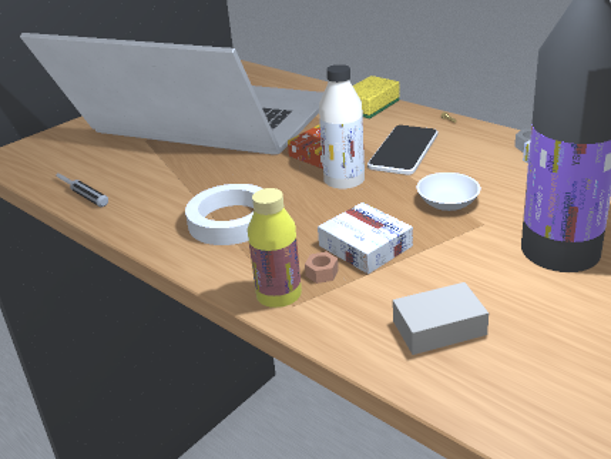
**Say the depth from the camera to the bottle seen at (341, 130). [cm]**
87.0 centimeters.

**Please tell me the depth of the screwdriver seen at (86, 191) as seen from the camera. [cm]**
93.3 centimeters.

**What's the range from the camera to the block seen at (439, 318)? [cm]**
64.3 centimeters.

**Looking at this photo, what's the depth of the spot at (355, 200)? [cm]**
89.0 centimeters.

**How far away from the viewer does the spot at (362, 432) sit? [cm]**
173.5 centimeters.

